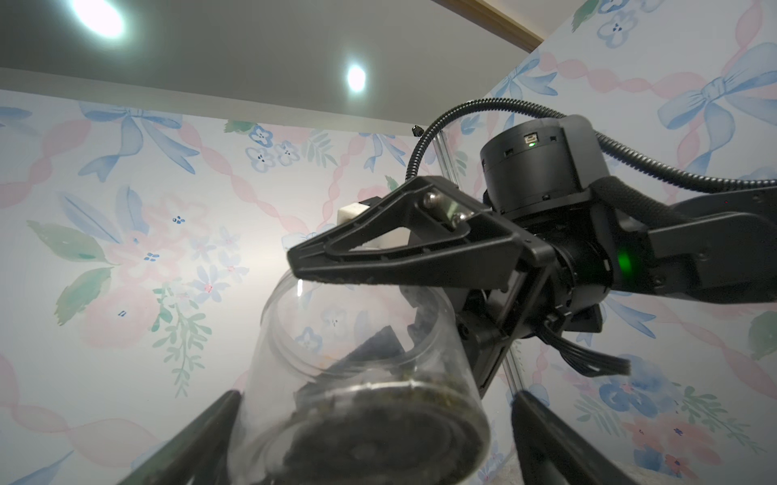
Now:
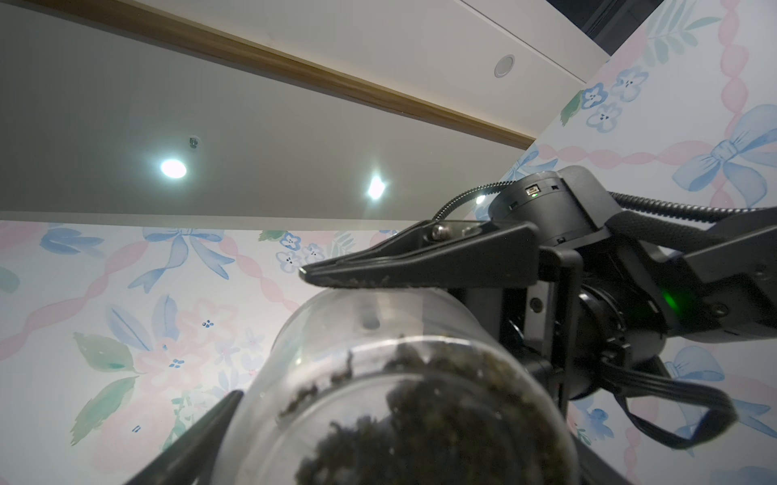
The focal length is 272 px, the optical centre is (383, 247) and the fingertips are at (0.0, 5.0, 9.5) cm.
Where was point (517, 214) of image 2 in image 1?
[510, 162]
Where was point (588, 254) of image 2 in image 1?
[566, 210]
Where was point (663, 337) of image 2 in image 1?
[606, 290]
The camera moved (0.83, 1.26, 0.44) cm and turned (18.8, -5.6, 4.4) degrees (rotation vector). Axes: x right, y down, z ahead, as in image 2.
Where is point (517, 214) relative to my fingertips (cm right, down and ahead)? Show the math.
In image 1: (510, 162)
Lens distortion: small, but non-square pixels can throw off triangulation
Estimated depth ~ 18.5 cm
Right of the camera ~ 9.2 cm
Down from the camera ~ -2.1 cm
From the fingertips = (right, down, depth) - fingertips = (9.2, -2.1, 18.5) - (0.0, 5.0, 9.5) = (9.2, -7.1, 9.0) cm
Between the fingers? no
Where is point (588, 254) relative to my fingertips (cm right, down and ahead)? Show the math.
In image 1: (566, 210)
Lens distortion: small, but non-square pixels can throw off triangulation
Estimated depth ~ 16.7 cm
Right of the camera = (x - centre x) * depth / focal length = (588 - 383) * 16.7 / 272 = 12.6 cm
Down from the camera = (y - centre y) * depth / focal length = (254 - 247) * 16.7 / 272 = 0.4 cm
From the fingertips = (right, down, depth) - fingertips = (12.6, 0.4, 16.7) - (0.0, 5.0, 9.5) = (12.6, -4.6, 7.2) cm
Between the fingers? no
